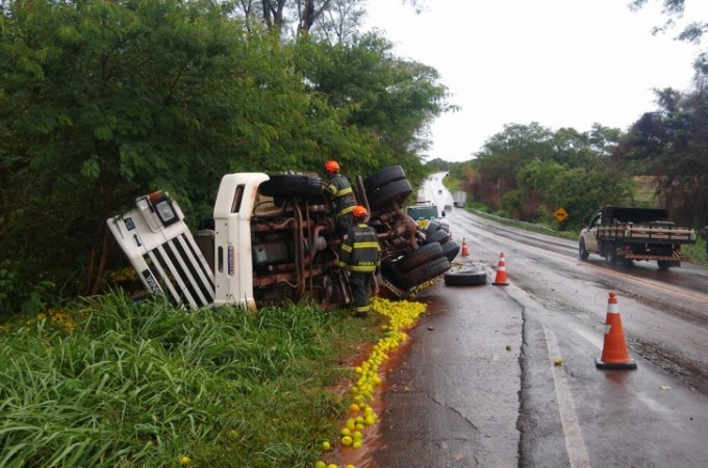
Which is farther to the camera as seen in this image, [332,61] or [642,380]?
[332,61]

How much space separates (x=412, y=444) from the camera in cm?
423

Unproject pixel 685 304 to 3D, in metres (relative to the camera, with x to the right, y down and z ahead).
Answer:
(5.95, 1.26, 10.43)

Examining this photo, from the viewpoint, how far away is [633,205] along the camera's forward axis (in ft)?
114

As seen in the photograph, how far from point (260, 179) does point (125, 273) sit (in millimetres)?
3200

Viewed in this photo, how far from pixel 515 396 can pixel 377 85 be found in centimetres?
1306

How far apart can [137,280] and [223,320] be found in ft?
9.55

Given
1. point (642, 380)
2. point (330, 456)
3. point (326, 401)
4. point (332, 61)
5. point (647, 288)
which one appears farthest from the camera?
point (332, 61)

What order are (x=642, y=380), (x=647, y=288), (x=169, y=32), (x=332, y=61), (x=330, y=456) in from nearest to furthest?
1. (x=330, y=456)
2. (x=642, y=380)
3. (x=169, y=32)
4. (x=647, y=288)
5. (x=332, y=61)

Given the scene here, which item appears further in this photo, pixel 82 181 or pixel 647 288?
pixel 647 288

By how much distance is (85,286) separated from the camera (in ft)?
26.5

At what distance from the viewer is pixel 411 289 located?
34.8 feet

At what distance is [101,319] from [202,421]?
243 centimetres

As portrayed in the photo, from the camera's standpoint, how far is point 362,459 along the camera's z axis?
13.1ft

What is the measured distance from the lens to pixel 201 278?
705cm

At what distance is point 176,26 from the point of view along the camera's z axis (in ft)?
22.3

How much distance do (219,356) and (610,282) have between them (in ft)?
35.9

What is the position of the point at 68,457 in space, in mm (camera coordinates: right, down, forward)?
(-1670, 1305, 3398)

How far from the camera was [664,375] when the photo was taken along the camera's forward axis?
5.91 metres

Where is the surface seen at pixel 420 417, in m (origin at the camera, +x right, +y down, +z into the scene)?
(0.54, 1.51, 4.77)

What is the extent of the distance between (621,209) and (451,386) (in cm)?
1659

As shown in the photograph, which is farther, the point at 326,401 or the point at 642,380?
the point at 642,380

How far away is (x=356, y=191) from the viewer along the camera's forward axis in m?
10.1
